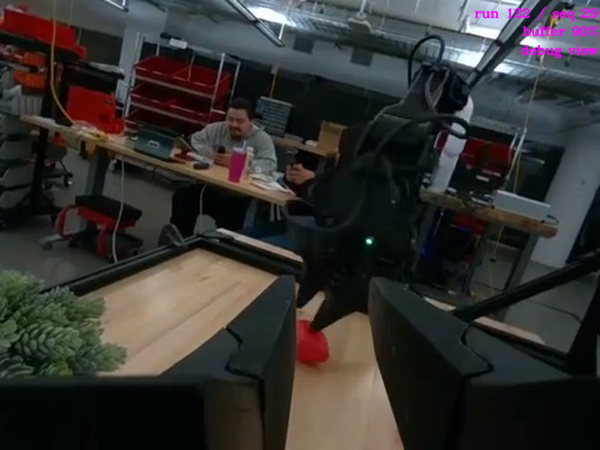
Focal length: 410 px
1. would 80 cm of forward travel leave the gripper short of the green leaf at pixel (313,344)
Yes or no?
No.
